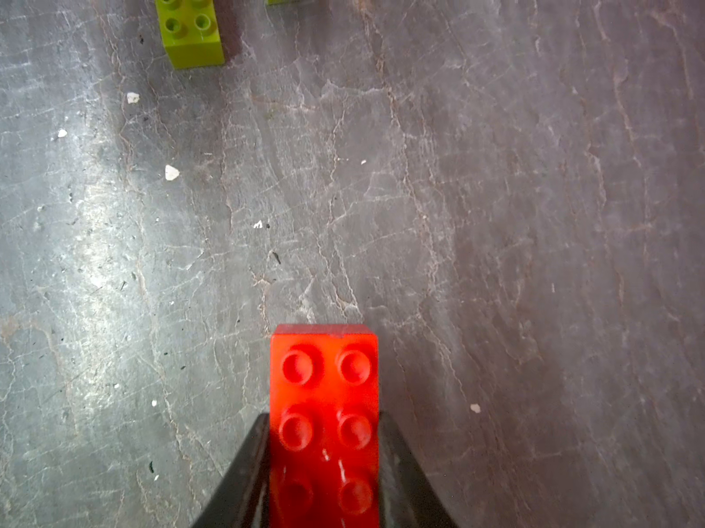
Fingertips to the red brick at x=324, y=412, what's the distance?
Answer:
approx 1.5 centimeters
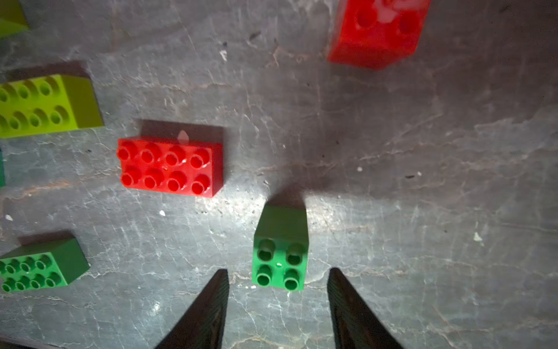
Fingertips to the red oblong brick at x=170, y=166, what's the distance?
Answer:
approx 9.0 centimeters
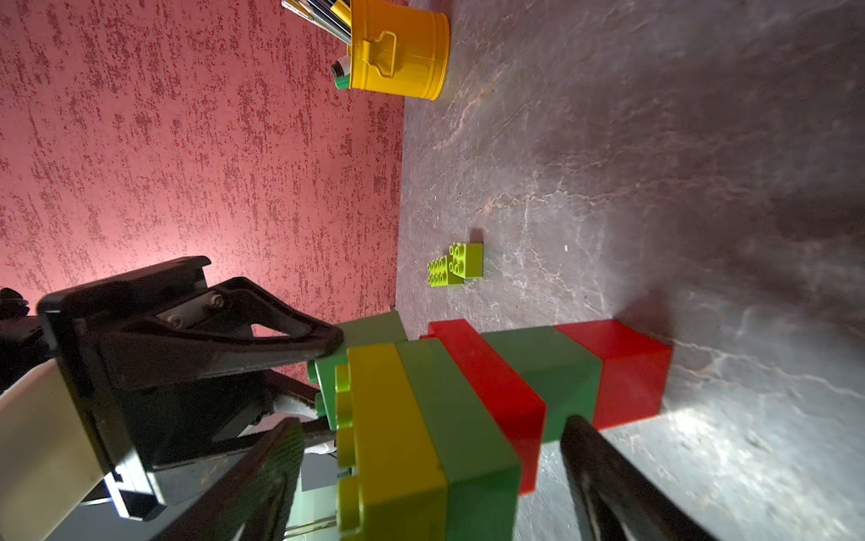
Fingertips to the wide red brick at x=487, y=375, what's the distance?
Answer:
approx 2.7 centimeters
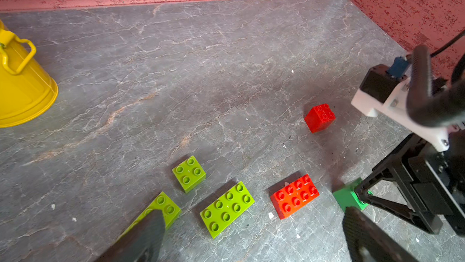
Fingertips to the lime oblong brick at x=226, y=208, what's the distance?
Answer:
approx 15.3 centimeters
